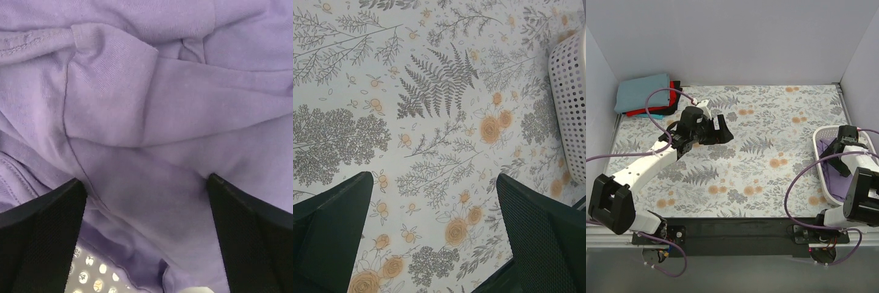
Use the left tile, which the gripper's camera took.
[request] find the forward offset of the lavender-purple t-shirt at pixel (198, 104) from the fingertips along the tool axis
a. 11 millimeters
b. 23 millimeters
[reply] b. 23 millimeters
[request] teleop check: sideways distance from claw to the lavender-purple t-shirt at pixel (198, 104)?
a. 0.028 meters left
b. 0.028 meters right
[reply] b. 0.028 meters right
